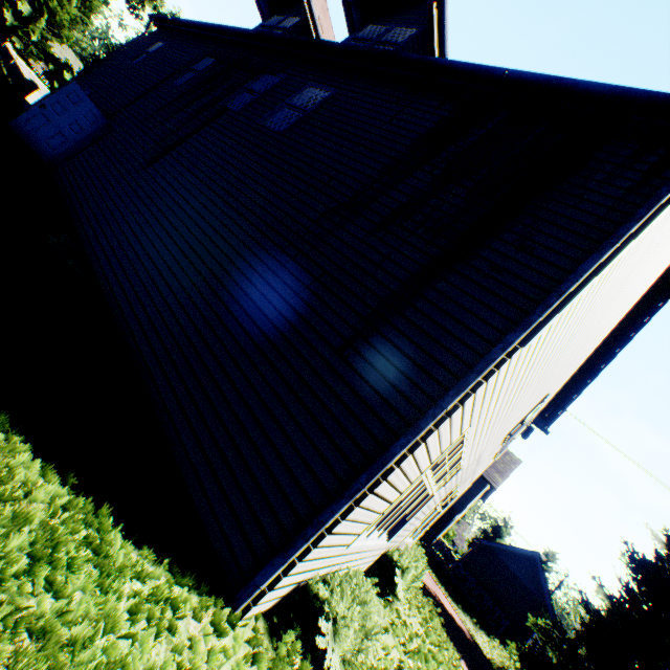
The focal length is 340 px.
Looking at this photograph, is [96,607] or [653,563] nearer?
[96,607]

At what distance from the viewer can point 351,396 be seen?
3.52 metres

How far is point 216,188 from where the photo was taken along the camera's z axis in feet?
21.2

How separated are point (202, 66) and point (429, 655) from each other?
16396 mm

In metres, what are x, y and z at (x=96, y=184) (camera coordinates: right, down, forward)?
(-5.82, -3.67, 8.19)

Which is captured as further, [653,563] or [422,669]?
[653,563]

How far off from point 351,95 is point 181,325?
5678 mm

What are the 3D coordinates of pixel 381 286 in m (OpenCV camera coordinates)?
(0.57, -0.60, 4.13)

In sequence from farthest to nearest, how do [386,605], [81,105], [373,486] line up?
[81,105]
[386,605]
[373,486]

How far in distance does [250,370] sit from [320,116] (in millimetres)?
5514

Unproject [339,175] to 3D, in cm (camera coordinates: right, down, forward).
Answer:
(8, -264, 553)

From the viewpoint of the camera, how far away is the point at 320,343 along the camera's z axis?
396cm

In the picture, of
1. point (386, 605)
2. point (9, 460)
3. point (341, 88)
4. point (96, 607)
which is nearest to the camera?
point (96, 607)

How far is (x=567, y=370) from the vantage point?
8.35 metres

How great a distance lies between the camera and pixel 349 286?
4281 millimetres

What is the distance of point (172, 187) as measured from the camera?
6988 millimetres

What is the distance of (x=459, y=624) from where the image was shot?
16.2 m

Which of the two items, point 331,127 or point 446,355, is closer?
point 446,355

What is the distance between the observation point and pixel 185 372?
4.34m

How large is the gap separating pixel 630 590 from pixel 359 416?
81.1 feet

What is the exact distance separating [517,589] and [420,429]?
28707 mm

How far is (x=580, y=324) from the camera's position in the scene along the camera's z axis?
4848 millimetres

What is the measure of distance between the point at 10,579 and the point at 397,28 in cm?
1142
